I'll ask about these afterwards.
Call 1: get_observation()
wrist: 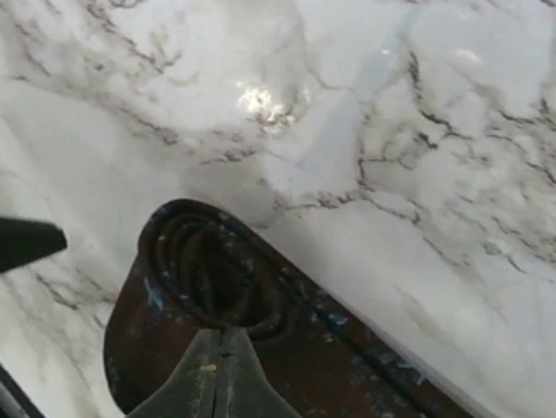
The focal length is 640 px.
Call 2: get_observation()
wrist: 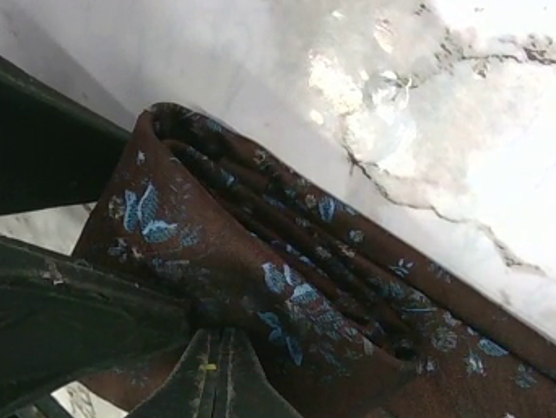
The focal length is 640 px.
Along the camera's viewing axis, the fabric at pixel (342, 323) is 5.2 in out.
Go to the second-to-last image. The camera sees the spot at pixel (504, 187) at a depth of 7.3 in.
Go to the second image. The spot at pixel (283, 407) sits 3.7 in from the camera.
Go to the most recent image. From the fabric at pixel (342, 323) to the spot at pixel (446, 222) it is 1.6 in.
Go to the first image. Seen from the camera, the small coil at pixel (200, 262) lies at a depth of 8.5 in.
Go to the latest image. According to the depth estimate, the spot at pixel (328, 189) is 6.4 in from the camera.
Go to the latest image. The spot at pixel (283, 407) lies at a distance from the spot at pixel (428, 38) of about 3.5 in.
